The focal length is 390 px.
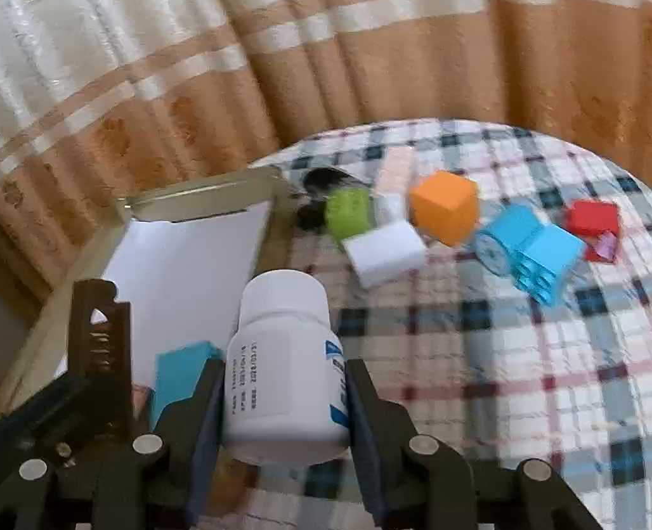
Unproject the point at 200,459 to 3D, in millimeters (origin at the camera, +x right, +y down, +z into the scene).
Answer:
(-27, 43, 75)

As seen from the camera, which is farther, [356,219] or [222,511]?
[356,219]

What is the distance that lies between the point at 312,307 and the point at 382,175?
0.703 ft

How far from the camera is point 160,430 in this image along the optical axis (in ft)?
0.256

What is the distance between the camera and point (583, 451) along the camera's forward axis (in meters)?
0.150

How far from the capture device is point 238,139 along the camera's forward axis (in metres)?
0.583

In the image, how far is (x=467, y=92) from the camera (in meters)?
0.414

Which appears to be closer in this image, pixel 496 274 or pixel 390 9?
pixel 496 274

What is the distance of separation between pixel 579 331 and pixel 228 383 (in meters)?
0.209

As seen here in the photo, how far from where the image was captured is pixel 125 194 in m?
0.657

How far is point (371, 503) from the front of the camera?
0.241ft

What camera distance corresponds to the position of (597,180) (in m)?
0.275

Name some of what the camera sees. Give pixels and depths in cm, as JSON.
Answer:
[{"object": "orange cube", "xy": [443, 206], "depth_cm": 26.5}, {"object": "white pill bottle", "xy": [283, 371], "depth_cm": 9.7}, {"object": "checked tablecloth", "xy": [562, 403], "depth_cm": 17.5}, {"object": "white box", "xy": [385, 252], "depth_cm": 27.2}]

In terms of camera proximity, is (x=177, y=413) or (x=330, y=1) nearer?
(x=177, y=413)

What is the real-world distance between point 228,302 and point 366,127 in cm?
28.0

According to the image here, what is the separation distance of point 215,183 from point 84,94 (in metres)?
0.406

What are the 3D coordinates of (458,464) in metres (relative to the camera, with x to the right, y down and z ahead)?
(0.030, 0.042, 0.073)

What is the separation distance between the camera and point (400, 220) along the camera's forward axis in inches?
11.45
